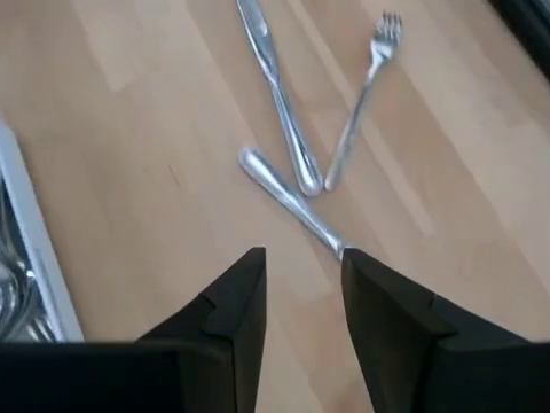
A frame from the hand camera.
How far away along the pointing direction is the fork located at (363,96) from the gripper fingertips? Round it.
About 0.23 metres.
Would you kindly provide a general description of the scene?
Several pieces of metal cutlery lie on a light wooden surface, in front of the dark jaws of a gripper. At the left edge, part of a pale container holding further shiny metal items is visible.
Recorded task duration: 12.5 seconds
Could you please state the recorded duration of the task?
The recorded duration of the task is 12.5 seconds.
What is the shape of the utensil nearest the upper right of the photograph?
It is long and slender, with a narrow handle that widens into a head with prongs.
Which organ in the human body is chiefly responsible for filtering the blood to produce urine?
The kidney
